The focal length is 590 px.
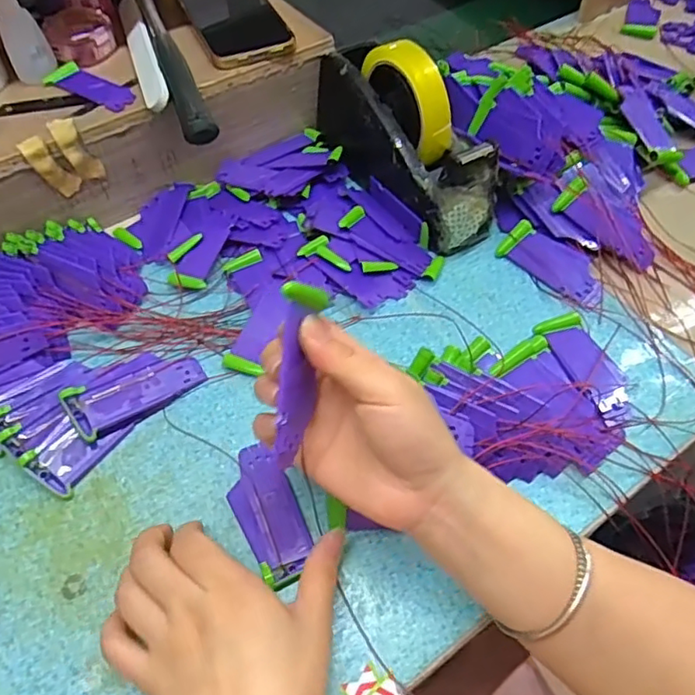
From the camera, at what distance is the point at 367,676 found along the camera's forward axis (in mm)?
313

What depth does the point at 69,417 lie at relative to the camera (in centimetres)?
37.9

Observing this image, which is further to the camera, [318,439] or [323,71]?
[323,71]

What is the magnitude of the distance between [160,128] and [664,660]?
487 mm

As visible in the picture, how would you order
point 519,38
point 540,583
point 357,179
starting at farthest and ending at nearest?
point 519,38 → point 357,179 → point 540,583

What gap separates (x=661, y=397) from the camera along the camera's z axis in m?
0.411

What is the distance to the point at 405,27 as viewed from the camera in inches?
28.56

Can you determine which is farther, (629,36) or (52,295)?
(629,36)

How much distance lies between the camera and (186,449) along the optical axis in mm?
388

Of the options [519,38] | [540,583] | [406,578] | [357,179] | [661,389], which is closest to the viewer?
[540,583]

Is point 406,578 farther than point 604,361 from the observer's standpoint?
No

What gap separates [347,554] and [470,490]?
0.101 metres

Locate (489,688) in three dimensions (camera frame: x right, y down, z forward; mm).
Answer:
(107, 256, 445)

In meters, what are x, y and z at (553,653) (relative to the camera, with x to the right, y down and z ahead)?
(0.103, 0.153, 0.295)

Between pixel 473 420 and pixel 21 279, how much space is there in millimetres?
337

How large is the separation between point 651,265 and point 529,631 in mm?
314

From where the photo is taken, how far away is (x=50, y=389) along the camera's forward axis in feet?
1.285

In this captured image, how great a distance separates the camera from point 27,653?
1.047 feet

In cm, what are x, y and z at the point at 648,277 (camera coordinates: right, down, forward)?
(23.5, -5.5, 46.3)

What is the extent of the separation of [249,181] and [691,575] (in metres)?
0.673

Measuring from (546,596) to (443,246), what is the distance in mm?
280

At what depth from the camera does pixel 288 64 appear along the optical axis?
51.1 cm

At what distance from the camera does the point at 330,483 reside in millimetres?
308
